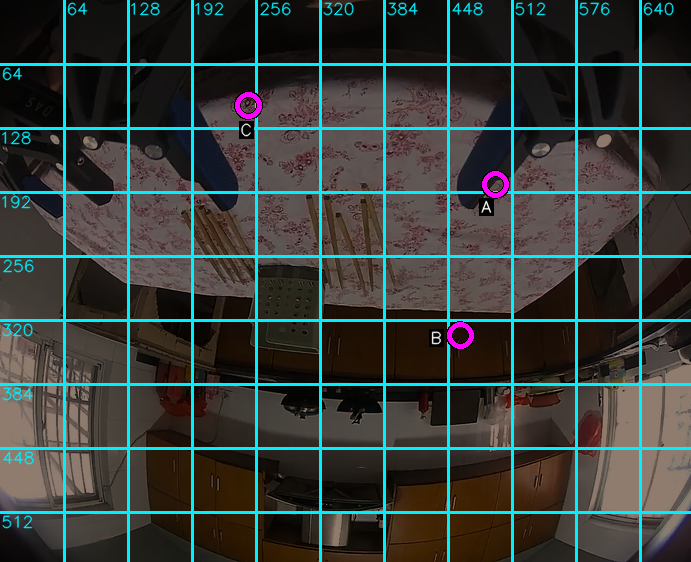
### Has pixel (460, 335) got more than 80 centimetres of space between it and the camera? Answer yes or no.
yes

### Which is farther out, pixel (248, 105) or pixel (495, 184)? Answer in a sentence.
That would be pixel (495, 184).

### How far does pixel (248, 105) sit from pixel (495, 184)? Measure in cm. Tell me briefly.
Around 26.9 centimetres, point to point.

